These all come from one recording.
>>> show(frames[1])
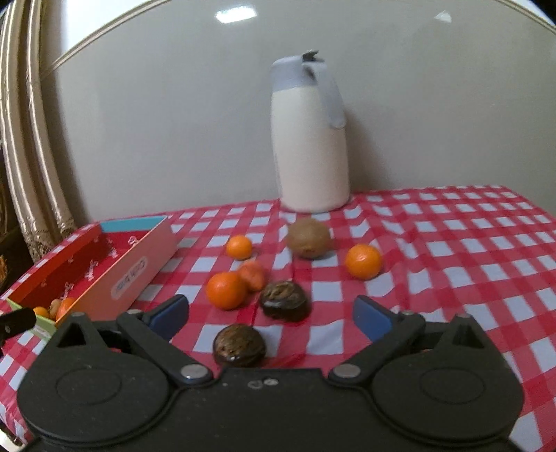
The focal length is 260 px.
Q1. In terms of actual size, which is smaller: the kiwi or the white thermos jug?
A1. the kiwi

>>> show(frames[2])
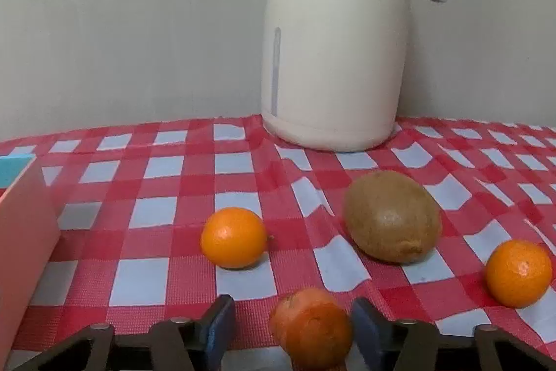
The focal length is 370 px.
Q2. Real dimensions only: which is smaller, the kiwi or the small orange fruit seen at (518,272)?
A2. the small orange fruit

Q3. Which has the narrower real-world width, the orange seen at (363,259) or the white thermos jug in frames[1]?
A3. the orange

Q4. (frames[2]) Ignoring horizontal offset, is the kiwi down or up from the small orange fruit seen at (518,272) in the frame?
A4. up

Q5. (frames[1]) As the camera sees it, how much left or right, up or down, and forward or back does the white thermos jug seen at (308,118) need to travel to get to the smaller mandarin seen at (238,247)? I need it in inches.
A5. left: 3.7 inches, then down: 7.3 inches, then back: 1.5 inches

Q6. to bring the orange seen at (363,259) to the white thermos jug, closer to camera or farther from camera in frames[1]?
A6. farther

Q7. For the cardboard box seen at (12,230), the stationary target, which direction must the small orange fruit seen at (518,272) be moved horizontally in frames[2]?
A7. left

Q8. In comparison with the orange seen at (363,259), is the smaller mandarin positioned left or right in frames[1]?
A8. left

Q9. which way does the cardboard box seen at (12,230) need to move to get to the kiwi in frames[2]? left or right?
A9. right

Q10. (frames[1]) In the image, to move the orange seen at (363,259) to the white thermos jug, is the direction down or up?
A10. up

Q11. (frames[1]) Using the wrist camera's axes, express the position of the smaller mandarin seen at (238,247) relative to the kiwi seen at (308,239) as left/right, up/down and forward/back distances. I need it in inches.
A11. left: 3.2 inches, then down: 0.4 inches, then forward: 1.1 inches

